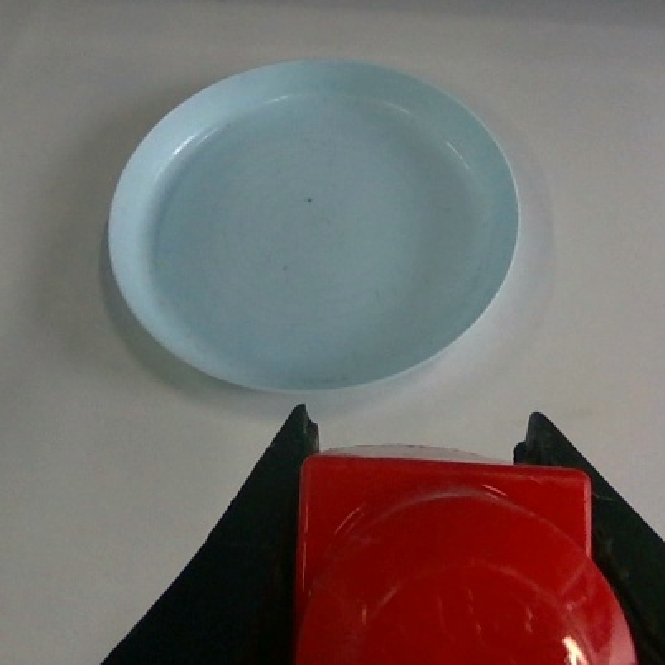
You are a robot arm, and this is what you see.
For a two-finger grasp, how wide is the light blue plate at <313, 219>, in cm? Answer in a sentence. To fit around the light blue plate at <313, 219>, the fingers should spread 18.3 cm.
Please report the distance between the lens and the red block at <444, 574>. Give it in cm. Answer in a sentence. The z-distance from the camera to the red block at <444, 574> is 6.2 cm.
